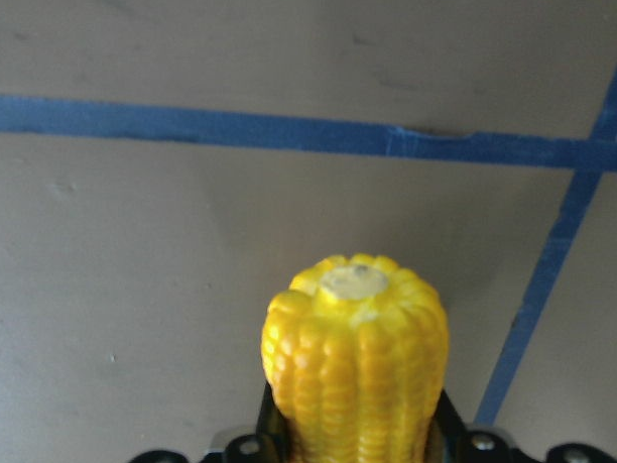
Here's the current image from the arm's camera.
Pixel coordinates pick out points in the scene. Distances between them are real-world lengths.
How far are the spot at (x=112, y=238) and the spot at (x=190, y=198) from each other? Tell me briefly.
They're about 2.8 centimetres apart.
Need to know the nearer one: the spot at (x=112, y=238) or the spot at (x=220, y=424). Tell me briefly.
The spot at (x=112, y=238), it seems.
I'd like the distance from the camera to the spot at (x=396, y=98). Tell me briefly.
Around 12.9 centimetres.
Compute the depth of the spot at (x=235, y=245) in camera coordinates. Tell me briefly.
Approximately 14.7 centimetres.
